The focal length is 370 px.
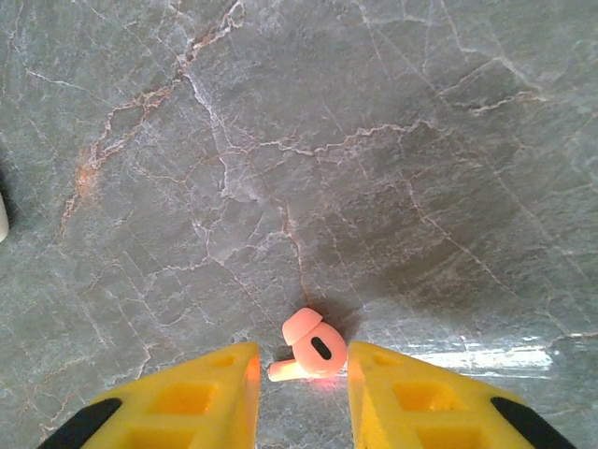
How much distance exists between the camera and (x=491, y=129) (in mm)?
88

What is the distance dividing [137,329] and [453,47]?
149mm

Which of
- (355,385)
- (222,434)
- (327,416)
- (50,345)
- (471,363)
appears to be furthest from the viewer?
(50,345)

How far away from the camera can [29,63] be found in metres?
0.134

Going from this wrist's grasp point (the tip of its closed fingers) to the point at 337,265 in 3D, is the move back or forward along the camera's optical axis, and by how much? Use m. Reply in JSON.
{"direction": "forward", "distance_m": 0.018}

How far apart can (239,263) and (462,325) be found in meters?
0.071

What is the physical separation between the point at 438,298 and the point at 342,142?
0.051 m

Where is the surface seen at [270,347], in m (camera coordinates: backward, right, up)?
(-0.128, -0.011, -0.044)

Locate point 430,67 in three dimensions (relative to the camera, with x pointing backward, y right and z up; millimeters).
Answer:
(-89, 31, 38)

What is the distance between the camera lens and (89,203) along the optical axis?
0.465 ft

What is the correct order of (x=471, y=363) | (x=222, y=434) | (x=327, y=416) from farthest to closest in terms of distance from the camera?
(x=327, y=416) → (x=471, y=363) → (x=222, y=434)

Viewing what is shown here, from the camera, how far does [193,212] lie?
12.5 centimetres

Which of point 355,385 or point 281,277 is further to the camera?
point 281,277

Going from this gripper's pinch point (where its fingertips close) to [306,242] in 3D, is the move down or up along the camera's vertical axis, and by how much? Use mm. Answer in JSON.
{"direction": "up", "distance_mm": 29}

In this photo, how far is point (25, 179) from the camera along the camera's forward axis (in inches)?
5.95

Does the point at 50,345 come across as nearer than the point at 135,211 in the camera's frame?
No

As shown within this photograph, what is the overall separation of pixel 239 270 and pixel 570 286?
0.095 m

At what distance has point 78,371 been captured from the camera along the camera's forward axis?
0.565ft

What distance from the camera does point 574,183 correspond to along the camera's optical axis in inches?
3.33

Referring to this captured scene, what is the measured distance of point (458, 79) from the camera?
0.288 feet

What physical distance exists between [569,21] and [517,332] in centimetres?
7.5

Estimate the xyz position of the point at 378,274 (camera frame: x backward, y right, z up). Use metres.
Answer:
(-0.107, 0.022, -0.016)

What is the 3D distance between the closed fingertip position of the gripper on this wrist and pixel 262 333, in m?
0.038

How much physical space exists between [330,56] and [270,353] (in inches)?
3.83

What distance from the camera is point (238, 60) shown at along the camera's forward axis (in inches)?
4.17

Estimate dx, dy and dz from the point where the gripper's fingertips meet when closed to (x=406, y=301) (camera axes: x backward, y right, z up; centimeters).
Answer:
(-1.3, 3.0, 1.2)

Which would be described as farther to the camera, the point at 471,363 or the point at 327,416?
the point at 327,416
